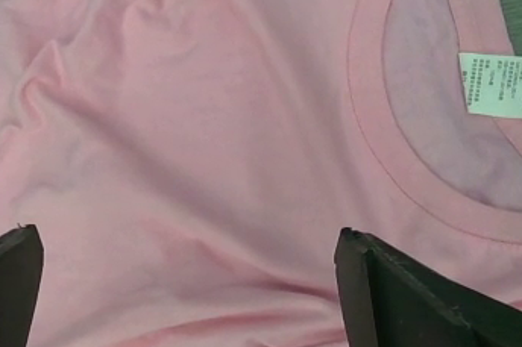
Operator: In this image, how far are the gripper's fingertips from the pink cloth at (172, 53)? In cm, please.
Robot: 23.4 cm
